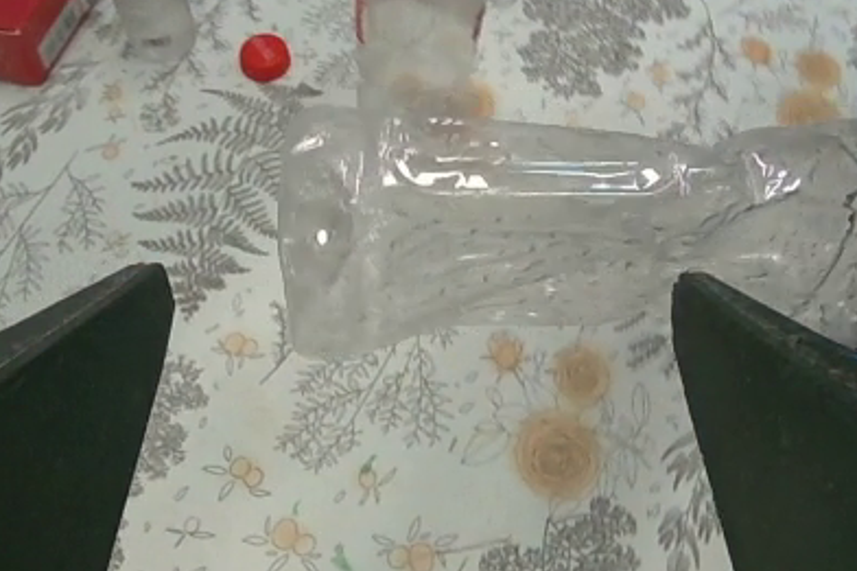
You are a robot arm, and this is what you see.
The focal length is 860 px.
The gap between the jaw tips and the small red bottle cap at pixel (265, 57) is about 377 millimeters.
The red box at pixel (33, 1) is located 409 millimeters from the end effector's fingertips.
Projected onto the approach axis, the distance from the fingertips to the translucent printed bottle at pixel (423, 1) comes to 234 millimeters.
